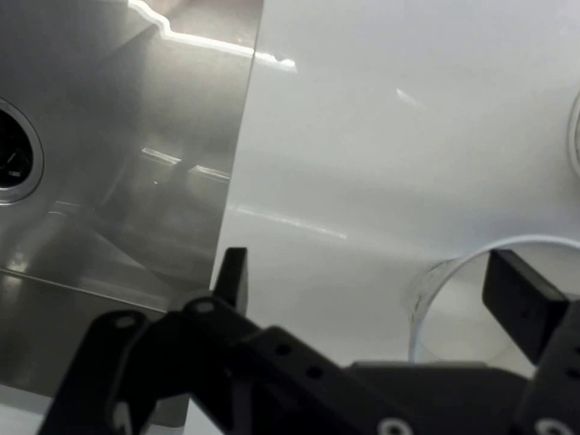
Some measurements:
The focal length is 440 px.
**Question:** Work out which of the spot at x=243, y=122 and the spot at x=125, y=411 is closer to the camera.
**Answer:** spot at x=125, y=411

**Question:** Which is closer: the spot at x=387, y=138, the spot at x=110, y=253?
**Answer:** spot at x=387, y=138

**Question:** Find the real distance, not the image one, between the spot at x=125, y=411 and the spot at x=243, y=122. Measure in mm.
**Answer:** 187

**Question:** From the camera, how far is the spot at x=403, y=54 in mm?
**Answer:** 228

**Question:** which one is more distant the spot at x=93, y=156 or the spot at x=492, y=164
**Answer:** spot at x=93, y=156

